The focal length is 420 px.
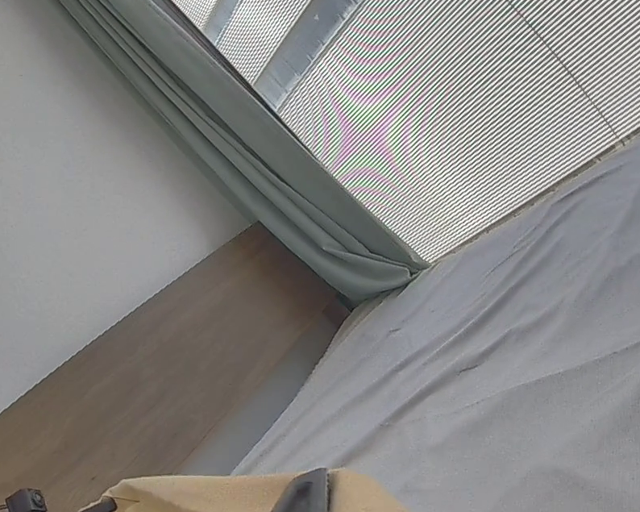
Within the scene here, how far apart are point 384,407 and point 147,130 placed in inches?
51.63

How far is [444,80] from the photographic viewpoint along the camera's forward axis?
109.2 centimetres

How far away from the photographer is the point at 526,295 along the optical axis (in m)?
0.659

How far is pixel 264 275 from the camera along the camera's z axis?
1.405 m

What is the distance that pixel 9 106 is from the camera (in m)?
1.190

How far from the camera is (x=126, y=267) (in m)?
1.176

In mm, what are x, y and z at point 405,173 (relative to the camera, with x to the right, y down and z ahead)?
(264, -256, 1272)

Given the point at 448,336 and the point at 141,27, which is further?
the point at 141,27

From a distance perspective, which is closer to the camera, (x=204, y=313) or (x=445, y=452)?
(x=445, y=452)

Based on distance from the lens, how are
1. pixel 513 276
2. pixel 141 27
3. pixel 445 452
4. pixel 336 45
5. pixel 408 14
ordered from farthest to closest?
pixel 141 27 → pixel 336 45 → pixel 408 14 → pixel 513 276 → pixel 445 452

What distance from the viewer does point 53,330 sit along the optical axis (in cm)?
97.3

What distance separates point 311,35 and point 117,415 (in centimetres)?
121.5

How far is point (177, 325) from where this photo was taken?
1156 mm

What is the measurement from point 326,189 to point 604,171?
31.30 inches

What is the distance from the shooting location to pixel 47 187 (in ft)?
3.784

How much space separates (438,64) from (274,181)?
62.3cm

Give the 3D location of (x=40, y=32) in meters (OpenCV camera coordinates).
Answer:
(-1.154, -0.914, 1.407)

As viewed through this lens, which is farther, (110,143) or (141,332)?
(110,143)

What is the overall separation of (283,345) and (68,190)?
0.837m

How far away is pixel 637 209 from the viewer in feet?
1.889

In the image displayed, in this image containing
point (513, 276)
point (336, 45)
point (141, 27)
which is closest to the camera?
point (513, 276)

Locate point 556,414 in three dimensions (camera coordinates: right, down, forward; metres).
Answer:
(0.251, 0.168, 0.390)

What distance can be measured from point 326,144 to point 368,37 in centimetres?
37.1
